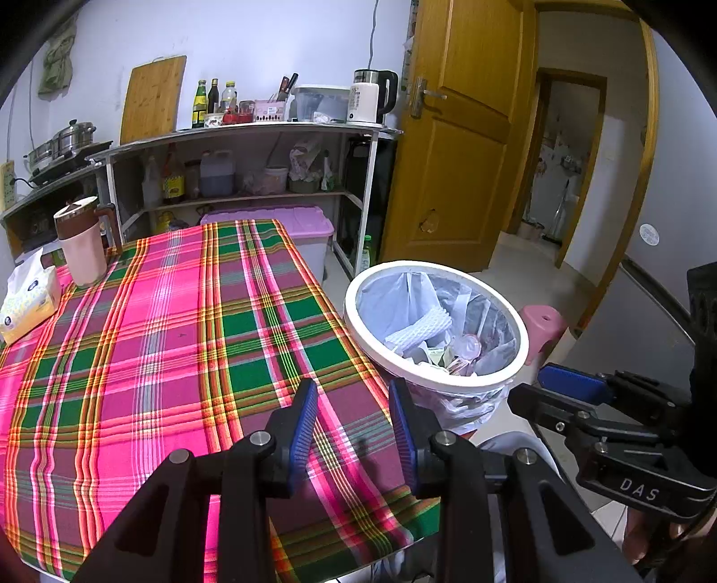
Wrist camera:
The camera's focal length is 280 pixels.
What's the camera's distance to the plaid tablecloth @ (179,337), in inches?

Estimated at 9.9 inches.

What's the camera depth reading for the white-rimmed trash bin @ (416,266), in inches?

Its depth is about 16.6 inches.

What depth does the camera see the spot at (342,215) at, in inches?

The spot at (342,215) sits about 54.2 inches away.

I'm trying to tell which is farther from the camera, the spot at (393,130) or the spot at (401,507).

The spot at (393,130) is more distant.

